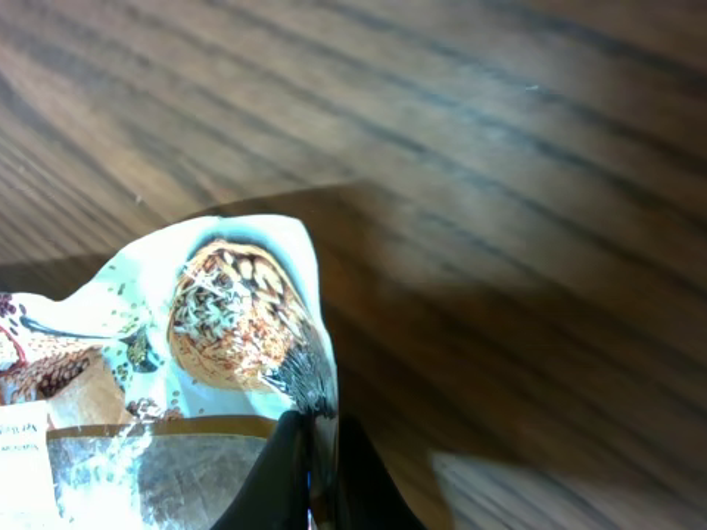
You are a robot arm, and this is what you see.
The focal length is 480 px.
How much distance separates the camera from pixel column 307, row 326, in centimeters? Around 8.8 centimeters
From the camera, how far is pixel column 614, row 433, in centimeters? Around 7.7 centimeters
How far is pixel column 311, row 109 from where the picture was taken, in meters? Around 0.077 meters
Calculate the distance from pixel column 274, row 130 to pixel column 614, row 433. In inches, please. Around 2.9 inches
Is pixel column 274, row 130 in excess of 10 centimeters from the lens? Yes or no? No
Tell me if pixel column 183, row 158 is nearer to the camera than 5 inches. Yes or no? Yes
